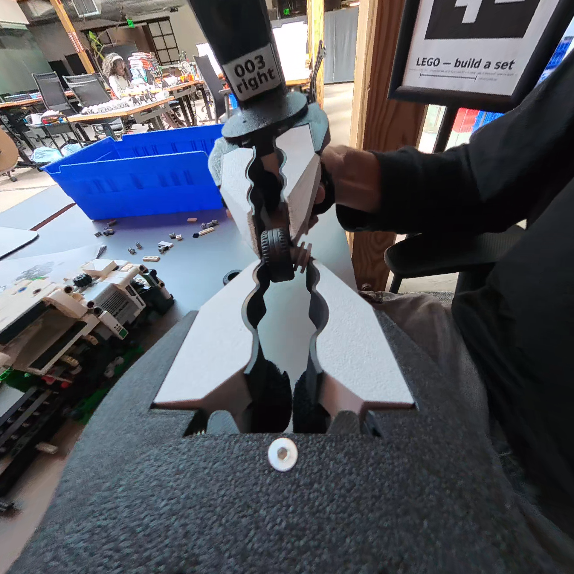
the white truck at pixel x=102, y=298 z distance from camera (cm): 21.0
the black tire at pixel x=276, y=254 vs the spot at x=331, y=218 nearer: black tire at pixel x=276, y=254
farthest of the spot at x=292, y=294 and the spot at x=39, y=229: spot at x=39, y=229
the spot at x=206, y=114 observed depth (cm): 482.6
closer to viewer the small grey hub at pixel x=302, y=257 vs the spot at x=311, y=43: small grey hub at pixel x=302, y=257
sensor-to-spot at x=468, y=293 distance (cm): 35.1
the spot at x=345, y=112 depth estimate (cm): 432.8
